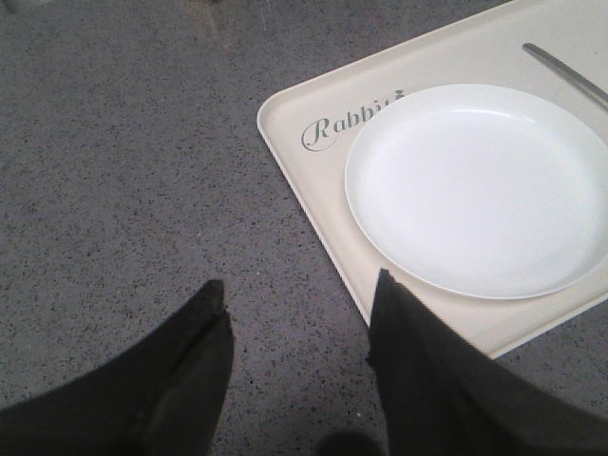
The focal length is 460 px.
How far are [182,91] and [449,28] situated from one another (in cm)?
25.5

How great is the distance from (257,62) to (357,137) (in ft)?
0.51

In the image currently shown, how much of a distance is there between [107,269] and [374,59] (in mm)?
285

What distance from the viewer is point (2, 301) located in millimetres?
330

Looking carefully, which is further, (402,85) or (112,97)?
(112,97)

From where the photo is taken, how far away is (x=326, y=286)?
31.2 centimetres

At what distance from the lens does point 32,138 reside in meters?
0.42

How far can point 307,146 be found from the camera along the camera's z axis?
0.38 m

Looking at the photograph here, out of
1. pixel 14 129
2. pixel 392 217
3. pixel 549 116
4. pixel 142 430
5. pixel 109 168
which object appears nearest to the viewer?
pixel 142 430

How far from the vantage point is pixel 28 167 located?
0.40 meters

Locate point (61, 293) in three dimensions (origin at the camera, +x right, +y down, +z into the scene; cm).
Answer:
(-17.0, 6.0, 32.9)

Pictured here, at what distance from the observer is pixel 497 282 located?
0.30 meters

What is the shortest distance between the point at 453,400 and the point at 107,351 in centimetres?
27.9

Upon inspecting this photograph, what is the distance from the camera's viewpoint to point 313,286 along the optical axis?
31.3 centimetres

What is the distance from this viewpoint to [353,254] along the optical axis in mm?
322

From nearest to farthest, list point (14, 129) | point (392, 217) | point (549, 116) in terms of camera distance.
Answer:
point (392, 217) < point (549, 116) < point (14, 129)

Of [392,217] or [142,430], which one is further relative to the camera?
[392,217]

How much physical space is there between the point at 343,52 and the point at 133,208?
24.1 centimetres

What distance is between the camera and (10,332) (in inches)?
12.42

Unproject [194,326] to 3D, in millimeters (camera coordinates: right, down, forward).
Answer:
(-22, 24, 92)

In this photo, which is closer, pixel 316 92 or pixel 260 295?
pixel 260 295

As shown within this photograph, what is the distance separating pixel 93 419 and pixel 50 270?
0.32 m

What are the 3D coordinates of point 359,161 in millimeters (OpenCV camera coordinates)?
(42, -34, 352)
